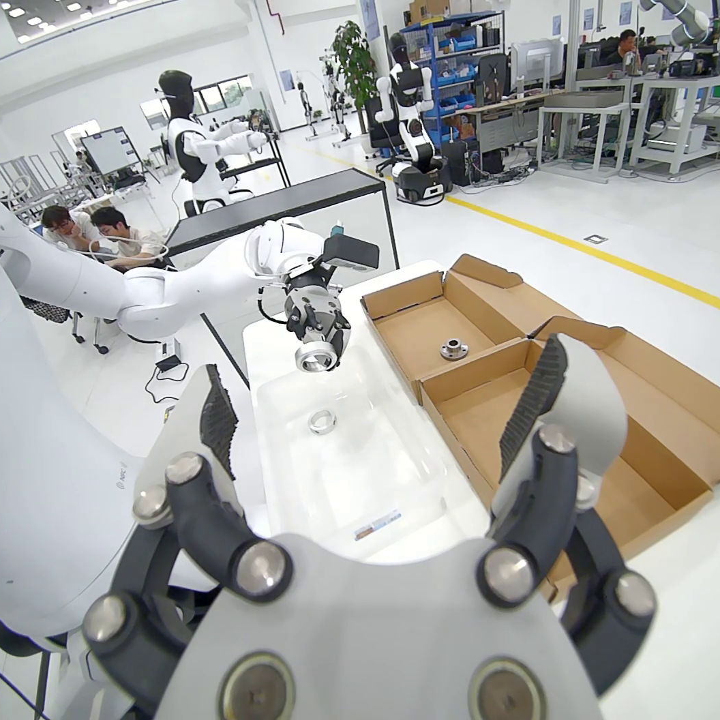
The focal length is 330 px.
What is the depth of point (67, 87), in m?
4.498
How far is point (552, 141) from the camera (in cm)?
402.3
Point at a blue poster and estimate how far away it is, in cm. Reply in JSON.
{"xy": [376, 31], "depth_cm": 429.2}
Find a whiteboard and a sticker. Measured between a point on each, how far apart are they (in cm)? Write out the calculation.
Whiteboard: at (112, 151), depth ≈ 405.7 cm
Sticker: at (394, 516), depth ≈ 44.5 cm
Difference in the image plane ≈ 454.0 cm
Depth difference = 405.7 − 44.5 = 361.2 cm
Straight-line distance = √(difference in the image plane² + depth difference²) = √(454.0² + 361.2²) = 580.2 cm
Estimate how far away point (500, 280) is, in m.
0.892
